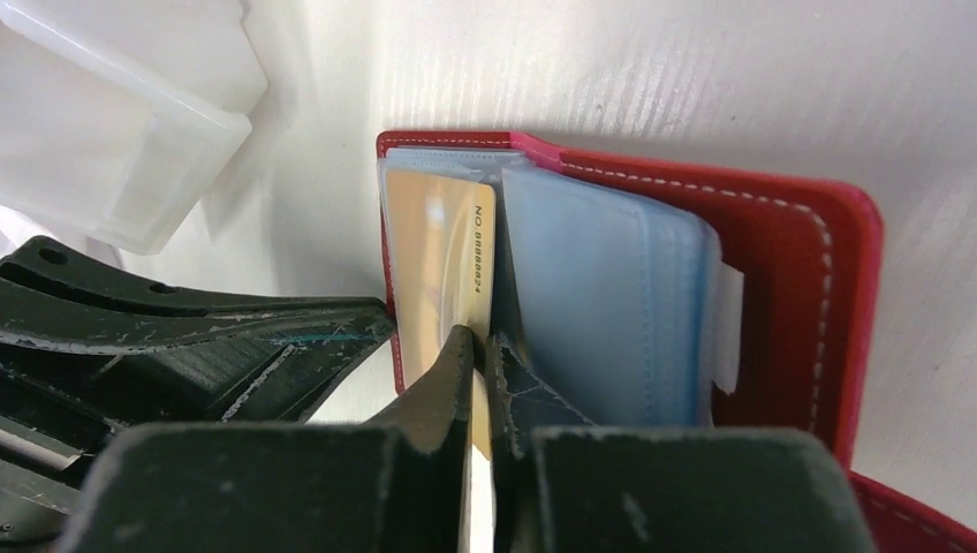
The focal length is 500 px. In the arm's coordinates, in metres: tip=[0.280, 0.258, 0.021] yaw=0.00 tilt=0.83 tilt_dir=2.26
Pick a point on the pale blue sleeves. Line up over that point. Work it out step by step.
Pale blue sleeves: pixel (600, 289)
Going straight down, the gripper lands at: (509, 318)
Offset right in the image ~ 0.040 m
Offset up in the image ~ 0.023 m
Image right, in the arm's axes = (cos(yaw), sin(yaw)) = (cos(0.00), sin(0.00)) = (1.000, 0.000)
Image up, in the arm's axes = (-sin(yaw), cos(yaw)) = (0.000, 1.000)
Move = offset right * image right + offset up * image up = 0.040 * (1.000, 0.000) + 0.023 * (0.000, 1.000) = (0.040, 0.023) m
Goal = tip + move = (0.280, 0.258) + (0.040, 0.023) = (0.320, 0.281) m
Length of the move = sqrt(0.040**2 + 0.023**2) = 0.046 m
Already lined up (within 0.02 m)? 0.046 >= 0.02, so no
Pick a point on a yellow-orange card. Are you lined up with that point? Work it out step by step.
Yellow-orange card: pixel (438, 255)
Going straight down, the gripper lands at: (509, 318)
Offset right in the image ~ -0.017 m
Offset up in the image ~ 0.021 m
Image right, in the arm's axes = (cos(yaw), sin(yaw)) = (cos(0.00), sin(0.00)) = (1.000, 0.000)
Image up, in the arm's axes = (-sin(yaw), cos(yaw)) = (0.000, 1.000)
Move = offset right * image right + offset up * image up = -0.017 * (1.000, 0.000) + 0.021 * (0.000, 1.000) = (-0.017, 0.021) m
Goal = tip + move = (0.280, 0.258) + (-0.017, 0.021) = (0.263, 0.279) m
Length of the move = sqrt((-0.017)**2 + 0.021**2) = 0.027 m
Lined up (within 0.02 m)? 0.027 >= 0.02, so no
